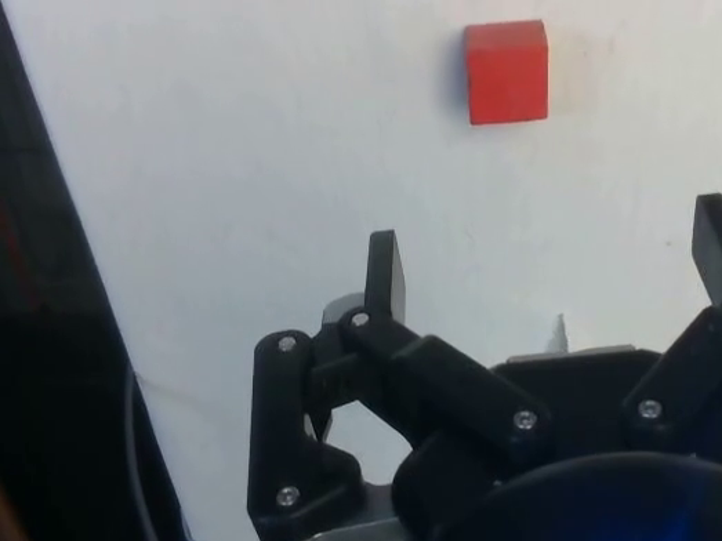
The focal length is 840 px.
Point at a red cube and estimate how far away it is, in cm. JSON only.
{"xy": [507, 54], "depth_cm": 51.2}
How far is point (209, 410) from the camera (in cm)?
76.7
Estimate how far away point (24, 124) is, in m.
1.323
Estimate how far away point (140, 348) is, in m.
0.726
